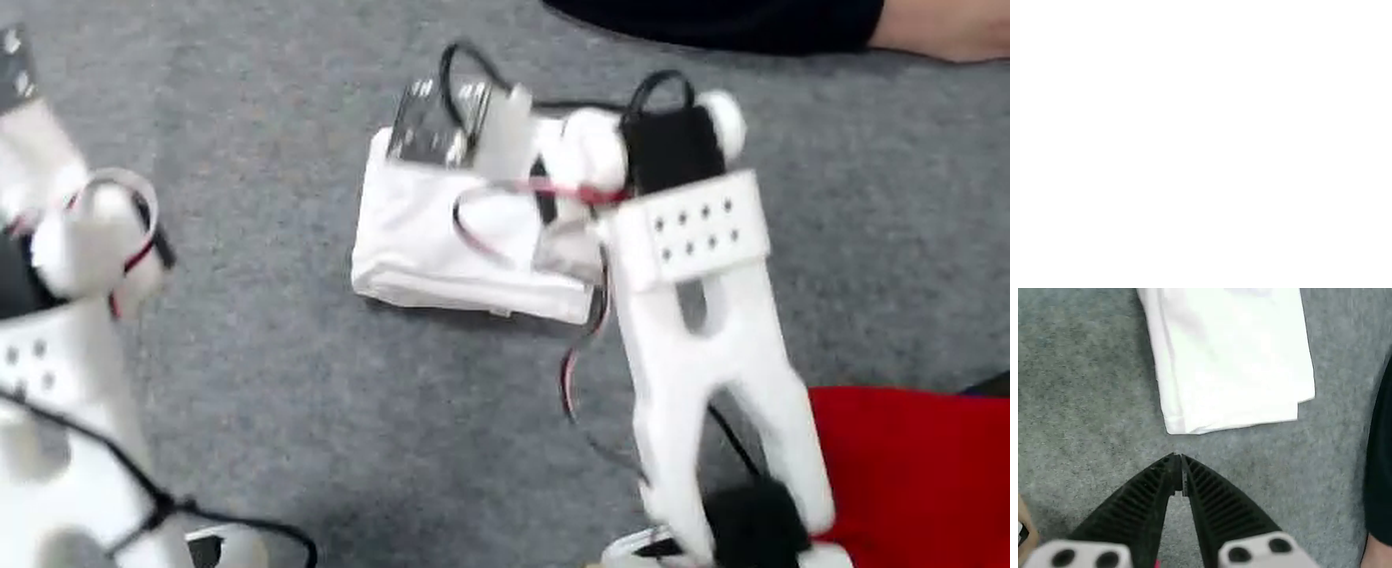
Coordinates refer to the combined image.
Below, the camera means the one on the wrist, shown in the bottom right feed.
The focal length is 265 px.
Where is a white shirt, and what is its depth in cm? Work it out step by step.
Pixel: (1228, 358)
Endpoints: (1154, 363), (1307, 340)
Apparent span = √((1307 − 1154)² + (363 − 340)²) = 155 px
True span ≈ 15.7 cm
Distance = focal length × true span ÷ apparent span = 265 × 15.7 ÷ 155 = 26.8 cm
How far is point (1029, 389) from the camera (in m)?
0.227
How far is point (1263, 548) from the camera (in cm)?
7.5
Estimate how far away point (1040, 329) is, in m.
0.216
